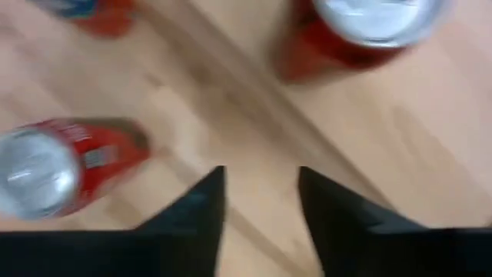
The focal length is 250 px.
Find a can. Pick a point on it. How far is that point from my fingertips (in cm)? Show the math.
Where the fingertips would meet: at (269, 179), depth ≈ 10.9 cm
Can: at (69, 156), depth ≈ 14.5 cm
Ahead = object depth − fingertip depth = 14.5 − 10.9 = 3.6 cm
Right of the fingertips ≈ -11.4 cm
Down from the fingertips ≈ -0.7 cm
Straight-line distance = √(ahead² + right² + down²) = √(3.6² + (-11.4)² + (-0.7)²) = 12.0 cm
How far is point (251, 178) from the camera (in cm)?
27.3
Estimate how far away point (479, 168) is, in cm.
23.4
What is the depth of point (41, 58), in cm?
25.7
